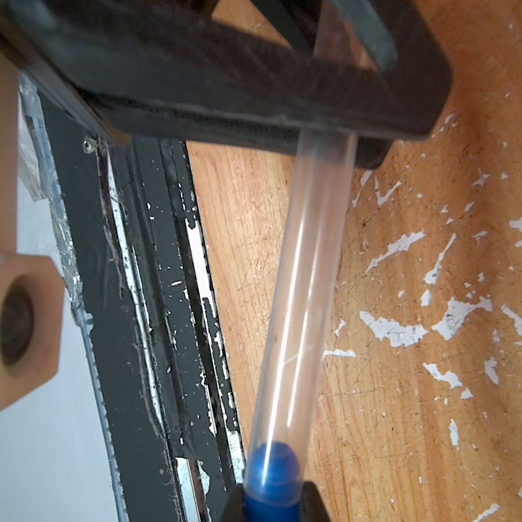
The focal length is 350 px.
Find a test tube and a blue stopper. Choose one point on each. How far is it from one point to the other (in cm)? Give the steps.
Test tube: pixel (297, 412), depth ~ 8.8 cm
Blue stopper: pixel (272, 504), depth ~ 8.3 cm
Difference in the image plane ~ 2.0 cm
Depth difference = 8.8 - 8.3 = 0.5 cm
Straight-line distance = sqrt(difference in the image plane**2 + depth difference**2) = sqrt(2.0**2 + 0.5**2) = 2.1 cm
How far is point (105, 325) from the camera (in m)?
0.28
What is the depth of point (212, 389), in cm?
25.8
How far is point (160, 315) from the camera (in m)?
0.27
